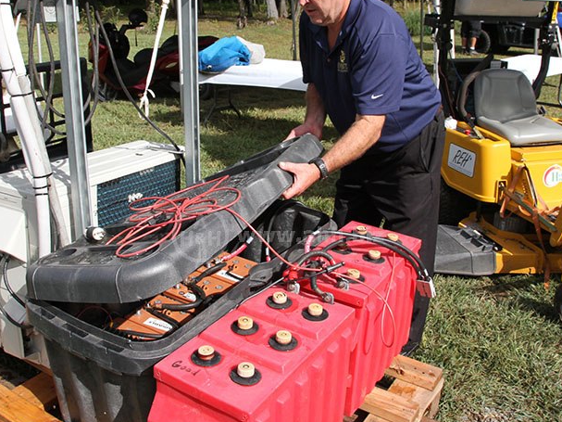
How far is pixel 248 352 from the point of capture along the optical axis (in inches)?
66.3

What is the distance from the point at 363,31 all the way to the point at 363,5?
0.41 ft

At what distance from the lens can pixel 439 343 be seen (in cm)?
326

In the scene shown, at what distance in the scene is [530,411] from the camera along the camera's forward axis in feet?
9.28

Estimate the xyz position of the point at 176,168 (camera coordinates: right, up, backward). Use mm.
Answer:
(-490, 201, -2861)

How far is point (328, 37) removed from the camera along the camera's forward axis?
8.75ft

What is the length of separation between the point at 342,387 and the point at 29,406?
117 centimetres

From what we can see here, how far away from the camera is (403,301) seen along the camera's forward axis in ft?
7.66

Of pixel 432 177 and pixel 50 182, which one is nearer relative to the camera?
pixel 50 182

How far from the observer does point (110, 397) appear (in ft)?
6.22

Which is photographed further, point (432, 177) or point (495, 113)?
point (495, 113)

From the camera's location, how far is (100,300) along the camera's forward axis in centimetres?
179

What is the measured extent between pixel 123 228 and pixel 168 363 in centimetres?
61

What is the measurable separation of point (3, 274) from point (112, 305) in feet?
2.26

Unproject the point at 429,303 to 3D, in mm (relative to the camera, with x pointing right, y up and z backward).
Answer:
(774, -481, -3242)

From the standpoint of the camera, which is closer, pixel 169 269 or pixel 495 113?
pixel 169 269

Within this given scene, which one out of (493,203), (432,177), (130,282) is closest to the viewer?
(130,282)

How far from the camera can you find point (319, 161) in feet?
7.59

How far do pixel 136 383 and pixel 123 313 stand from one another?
0.40 meters

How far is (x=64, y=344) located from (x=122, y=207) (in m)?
0.89

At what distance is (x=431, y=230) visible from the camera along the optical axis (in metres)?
2.97

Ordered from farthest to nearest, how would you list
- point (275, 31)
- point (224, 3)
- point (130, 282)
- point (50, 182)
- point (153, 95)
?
point (224, 3)
point (275, 31)
point (153, 95)
point (50, 182)
point (130, 282)

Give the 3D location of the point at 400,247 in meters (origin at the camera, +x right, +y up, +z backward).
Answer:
(0.44, -0.13, -2.27)
